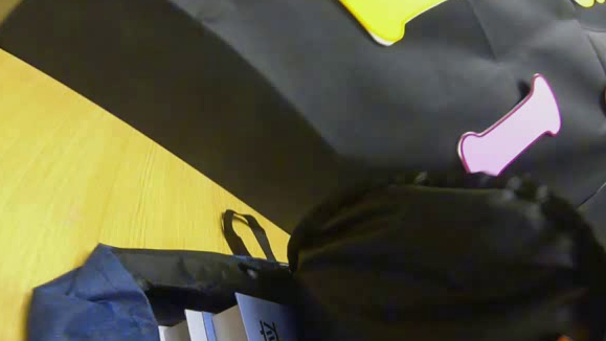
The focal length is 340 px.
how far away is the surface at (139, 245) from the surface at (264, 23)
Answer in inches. Around 13 in.
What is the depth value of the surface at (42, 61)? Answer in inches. Around 13 in.
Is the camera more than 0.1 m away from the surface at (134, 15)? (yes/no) Yes.
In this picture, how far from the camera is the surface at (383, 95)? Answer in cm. Around 49 cm.
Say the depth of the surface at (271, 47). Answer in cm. Around 42 cm.
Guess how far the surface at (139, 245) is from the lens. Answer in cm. Around 27 cm.
